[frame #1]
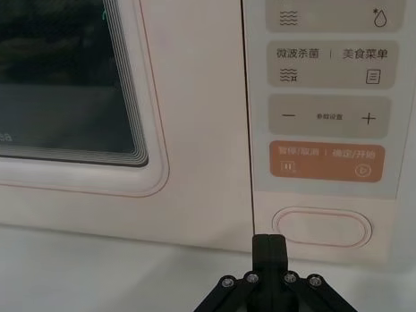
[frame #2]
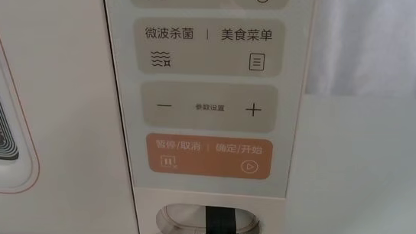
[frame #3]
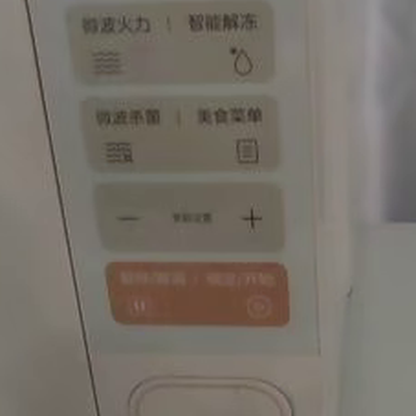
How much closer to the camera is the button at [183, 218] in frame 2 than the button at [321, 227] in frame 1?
0.042 m
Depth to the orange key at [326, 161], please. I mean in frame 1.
0.185 m
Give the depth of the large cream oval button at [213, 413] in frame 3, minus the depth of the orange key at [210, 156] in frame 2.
0.107 m
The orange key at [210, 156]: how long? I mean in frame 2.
0.059 m
